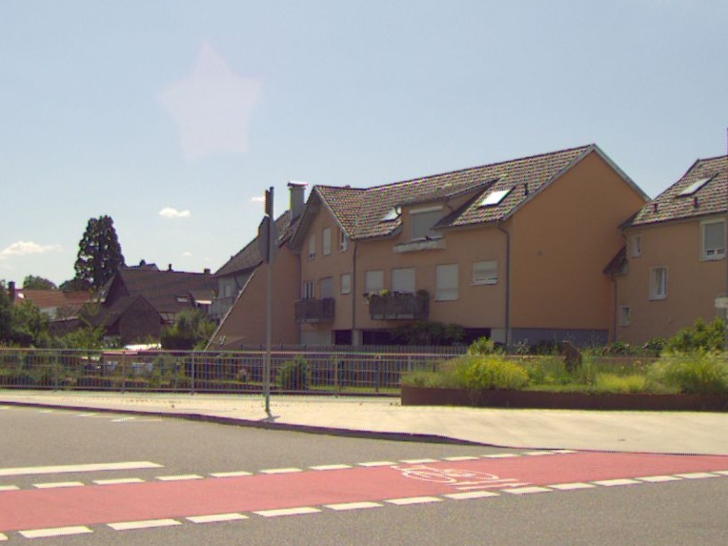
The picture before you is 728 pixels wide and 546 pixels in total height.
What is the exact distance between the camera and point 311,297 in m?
51.3

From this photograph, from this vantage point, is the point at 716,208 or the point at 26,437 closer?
the point at 26,437

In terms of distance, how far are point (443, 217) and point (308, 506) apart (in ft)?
117

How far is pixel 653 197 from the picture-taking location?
42.5 m

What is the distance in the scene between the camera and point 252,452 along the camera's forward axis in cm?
1168

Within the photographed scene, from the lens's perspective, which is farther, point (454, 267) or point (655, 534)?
point (454, 267)

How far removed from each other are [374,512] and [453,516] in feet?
2.16

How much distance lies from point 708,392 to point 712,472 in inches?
365

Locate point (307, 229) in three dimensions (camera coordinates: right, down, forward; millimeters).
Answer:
(-3450, -2481, 55897)

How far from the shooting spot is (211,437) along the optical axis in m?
13.3

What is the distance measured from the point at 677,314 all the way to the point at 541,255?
599cm

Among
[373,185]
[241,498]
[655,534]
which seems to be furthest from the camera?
[373,185]

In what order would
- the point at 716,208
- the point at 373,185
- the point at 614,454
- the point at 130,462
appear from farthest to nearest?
1. the point at 373,185
2. the point at 716,208
3. the point at 614,454
4. the point at 130,462

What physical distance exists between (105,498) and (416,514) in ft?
8.88

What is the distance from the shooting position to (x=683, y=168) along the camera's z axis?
4405 cm

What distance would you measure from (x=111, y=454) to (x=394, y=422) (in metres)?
5.15

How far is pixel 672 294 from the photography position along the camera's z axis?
39.7 metres

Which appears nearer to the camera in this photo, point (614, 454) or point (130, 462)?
point (130, 462)

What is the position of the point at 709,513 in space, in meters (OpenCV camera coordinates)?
(3.00, 2.04, 8.54)

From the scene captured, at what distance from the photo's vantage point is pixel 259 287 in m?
56.4

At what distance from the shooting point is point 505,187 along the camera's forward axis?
42.7m

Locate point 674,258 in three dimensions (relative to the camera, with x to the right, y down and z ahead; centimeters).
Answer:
(1233, -46, 3977)

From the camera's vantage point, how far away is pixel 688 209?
3909 centimetres
